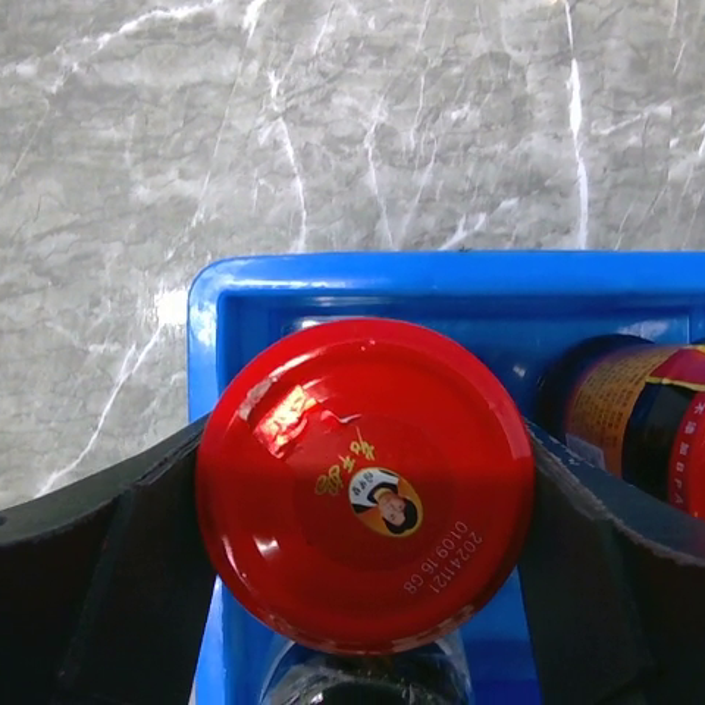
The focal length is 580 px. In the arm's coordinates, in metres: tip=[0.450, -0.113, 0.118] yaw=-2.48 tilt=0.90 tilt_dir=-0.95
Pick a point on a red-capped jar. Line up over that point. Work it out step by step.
Red-capped jar: at (366, 469)
Going straight down, the gripper lands at: (373, 424)
Offset right in the picture ≈ -0.001 m
Offset up in the picture ≈ -0.005 m
Picture right, in the arm's axes = (cos(yaw), sin(yaw)) = (cos(-2.48), sin(-2.48)) = (-0.789, -0.614)
Picture up, in the arm's axes = (-sin(yaw), cos(yaw)) = (0.614, -0.789)
Move = offset right × picture right + offset up × picture up = -0.001 × (-0.789, -0.614) + (-0.005) × (0.614, -0.789) = (-0.002, 0.005) m
Target = tip + move = (0.450, -0.113) + (-0.002, 0.005) = (0.448, -0.108) m
Distance to move = √((-0.002)² + 0.005²) = 0.005 m
Already lined up (within 0.02 m)? 0.005 < 0.02, so yes
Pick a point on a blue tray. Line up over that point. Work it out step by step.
Blue tray: at (605, 287)
Going straight down, the gripper lands at: (373, 424)
Offset right in the picture ≈ 0.068 m
Offset up in the picture ≈ 0.038 m
Picture right, in the arm's axes = (cos(yaw), sin(yaw)) = (cos(-2.48), sin(-2.48)) = (-0.789, -0.614)
Picture up, in the arm's axes = (-sin(yaw), cos(yaw)) = (0.614, -0.789)
Move = offset right × picture right + offset up × picture up = 0.068 × (-0.789, -0.614) + 0.038 × (0.614, -0.789) = (-0.030, -0.072) m
Target = tip + move = (0.450, -0.113) + (-0.030, -0.072) = (0.420, -0.185) m
Distance to move = √((-0.030)² + (-0.072)²) = 0.078 m
Already lined up (within 0.02 m)? 0.078 ≥ 0.02, so no
